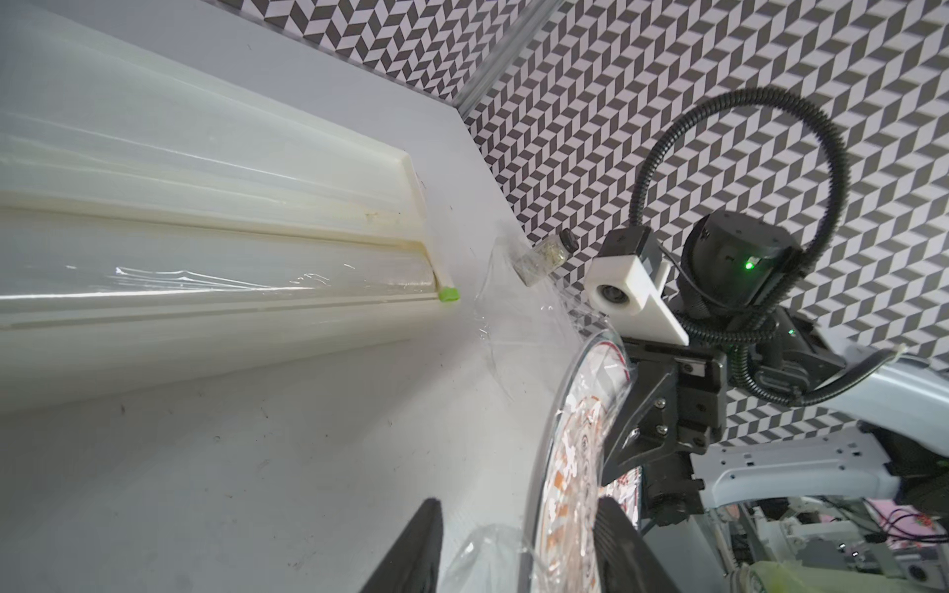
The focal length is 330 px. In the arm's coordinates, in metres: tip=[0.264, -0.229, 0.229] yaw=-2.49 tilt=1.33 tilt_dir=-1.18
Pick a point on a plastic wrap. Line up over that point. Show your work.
Plastic wrap: at (512, 328)
Spot straight below the gripper: (237, 565)
Offset right in the image: about 0.263 m
Offset up in the image: about 0.311 m
Image right, in the arm's axes = (cos(yaw), sin(yaw)) = (cos(-2.49), sin(-2.49)) = (-0.795, -0.606)
Image up, in the arm's axes = (-sin(yaw), cos(yaw)) = (0.606, -0.795)
Move = offset right * image right + offset up * image up = 0.263 * (-0.795, -0.606) + 0.311 * (0.606, -0.795) = (-0.021, -0.407) m
New position = tip + move = (0.264, -0.229) + (-0.021, -0.407) = (0.243, -0.636) m
Length of the move = sqrt((-0.021)^2 + (-0.407)^2) = 0.408 m
Lined up before the move (within 0.02 m)? 0.408 >= 0.02, so no
